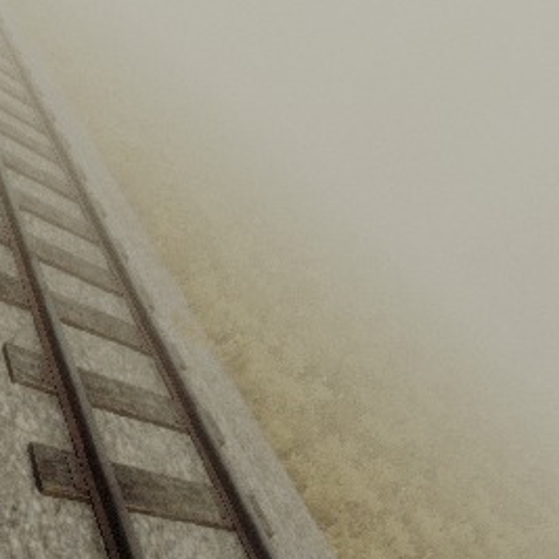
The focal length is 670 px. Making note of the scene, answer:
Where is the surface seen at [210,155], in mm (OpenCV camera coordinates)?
(-2443, -4035, 22605)

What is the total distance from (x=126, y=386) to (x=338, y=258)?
776 inches

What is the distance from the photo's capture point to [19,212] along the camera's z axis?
22.6ft

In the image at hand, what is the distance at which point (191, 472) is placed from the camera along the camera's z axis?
19.1 feet

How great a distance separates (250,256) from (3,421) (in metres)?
11.6

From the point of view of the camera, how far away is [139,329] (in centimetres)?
721

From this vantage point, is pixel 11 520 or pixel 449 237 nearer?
pixel 11 520

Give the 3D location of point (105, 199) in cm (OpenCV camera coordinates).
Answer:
(-281, -127, 1052)

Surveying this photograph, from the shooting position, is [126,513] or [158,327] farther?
[158,327]

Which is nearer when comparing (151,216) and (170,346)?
(170,346)

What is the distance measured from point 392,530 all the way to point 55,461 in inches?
221

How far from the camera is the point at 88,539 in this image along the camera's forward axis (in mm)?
4159

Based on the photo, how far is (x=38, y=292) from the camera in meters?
5.89

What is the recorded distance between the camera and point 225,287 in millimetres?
13322

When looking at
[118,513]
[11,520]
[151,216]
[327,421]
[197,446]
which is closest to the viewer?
[11,520]

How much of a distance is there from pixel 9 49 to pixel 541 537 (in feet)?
46.2

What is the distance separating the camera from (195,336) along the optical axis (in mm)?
8809

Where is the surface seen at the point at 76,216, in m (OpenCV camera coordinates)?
(-2.74, -0.84, 8.72)

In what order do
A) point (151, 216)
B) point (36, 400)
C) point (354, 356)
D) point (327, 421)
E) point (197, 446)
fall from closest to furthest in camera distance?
point (36, 400), point (197, 446), point (327, 421), point (151, 216), point (354, 356)
